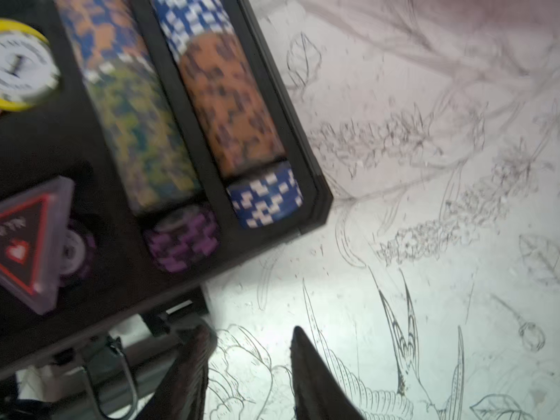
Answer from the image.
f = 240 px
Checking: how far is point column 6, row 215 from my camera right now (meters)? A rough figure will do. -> 0.11 meters
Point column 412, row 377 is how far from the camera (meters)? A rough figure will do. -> 0.20 meters
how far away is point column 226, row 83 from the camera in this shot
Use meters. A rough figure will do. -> 0.12 meters
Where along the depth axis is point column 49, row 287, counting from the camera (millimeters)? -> 115 millimeters
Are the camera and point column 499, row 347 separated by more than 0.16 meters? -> yep
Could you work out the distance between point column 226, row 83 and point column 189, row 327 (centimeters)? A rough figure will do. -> 14 centimeters
